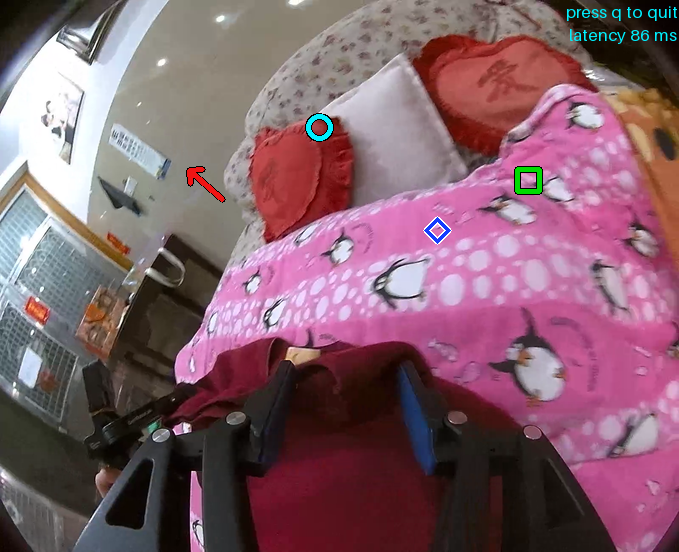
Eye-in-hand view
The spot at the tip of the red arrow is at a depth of 1137 millimetres.
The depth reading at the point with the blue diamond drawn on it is 220 millimetres.
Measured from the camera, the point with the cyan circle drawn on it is 494 millimetres away.
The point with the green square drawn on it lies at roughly 212 millimetres from the camera.
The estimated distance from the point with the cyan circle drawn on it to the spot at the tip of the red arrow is 1074 millimetres.
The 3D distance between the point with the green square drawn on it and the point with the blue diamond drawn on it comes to 138 millimetres.
